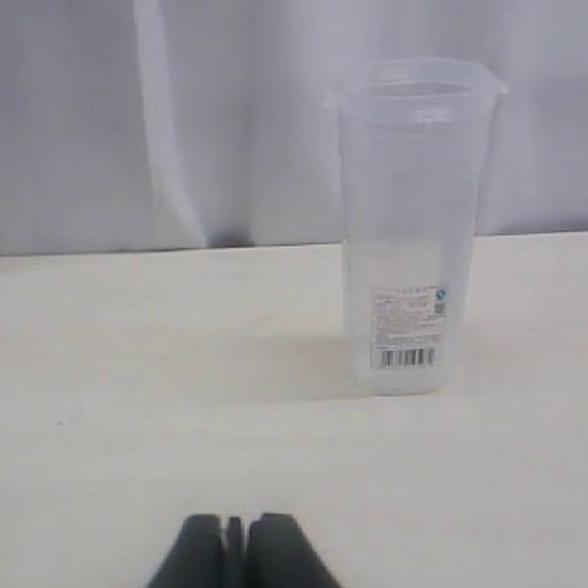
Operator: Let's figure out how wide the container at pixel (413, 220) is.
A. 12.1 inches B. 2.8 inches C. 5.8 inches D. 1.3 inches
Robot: B
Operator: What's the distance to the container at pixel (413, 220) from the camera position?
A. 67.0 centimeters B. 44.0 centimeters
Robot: B
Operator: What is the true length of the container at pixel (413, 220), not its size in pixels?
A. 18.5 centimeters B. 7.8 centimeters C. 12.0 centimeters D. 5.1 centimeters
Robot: A
